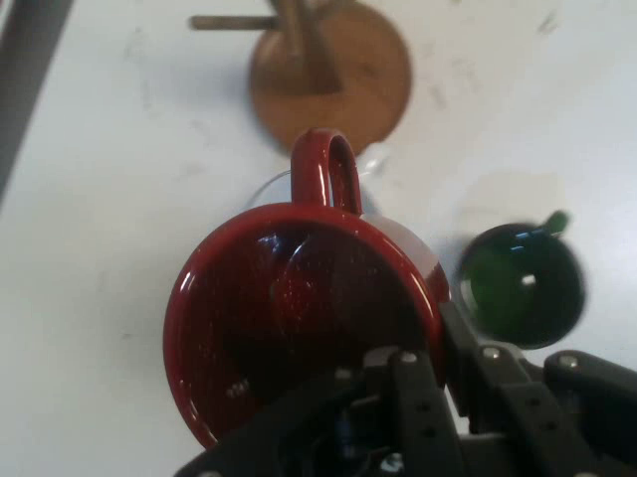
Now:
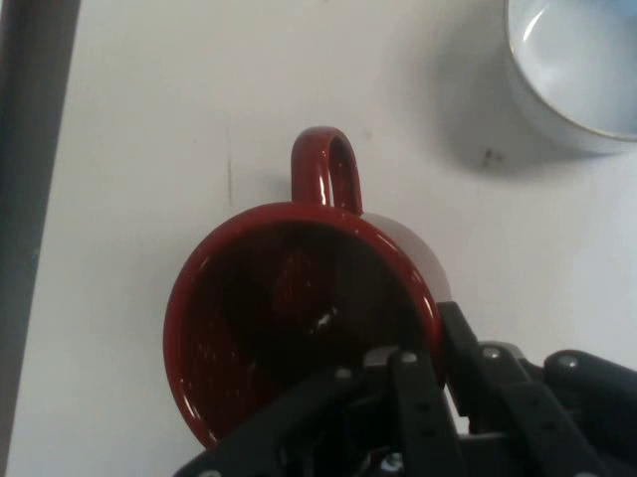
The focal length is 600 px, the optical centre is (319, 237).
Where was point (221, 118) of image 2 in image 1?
[118, 244]
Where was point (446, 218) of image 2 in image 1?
hidden
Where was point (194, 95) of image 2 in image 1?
[103, 227]
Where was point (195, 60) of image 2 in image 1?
[108, 205]
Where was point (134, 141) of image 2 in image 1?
[59, 249]
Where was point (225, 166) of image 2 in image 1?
[115, 275]
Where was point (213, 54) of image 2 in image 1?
[120, 203]
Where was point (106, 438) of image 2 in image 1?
[2, 448]
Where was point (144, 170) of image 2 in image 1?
[62, 269]
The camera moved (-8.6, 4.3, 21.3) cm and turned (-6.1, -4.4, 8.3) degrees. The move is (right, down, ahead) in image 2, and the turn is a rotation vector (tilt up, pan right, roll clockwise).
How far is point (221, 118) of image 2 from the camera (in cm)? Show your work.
Match in image 1: (118, 244)
Lens distortion: small
Without the rotation = (118, 244) rotated by (6.1, 4.4, -8.3) degrees = (166, 206)
Disparity in y = 206 − 118 = 88 px
Pixels from centre = 206 − 237 = -31 px
Depth = (focal length × move down − pixels from centre × move ahead) ÷ disparity = (600 × 4.3 − (-31) × 21.3) ÷ 88 = (2580 − (-660.3)) ÷ 88 = 3240.3 ÷ 88 = 36.8 cm
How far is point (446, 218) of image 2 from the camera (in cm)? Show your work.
Match in image 1: hidden, so can't triangulate
Depth ≈ 33.6 cm
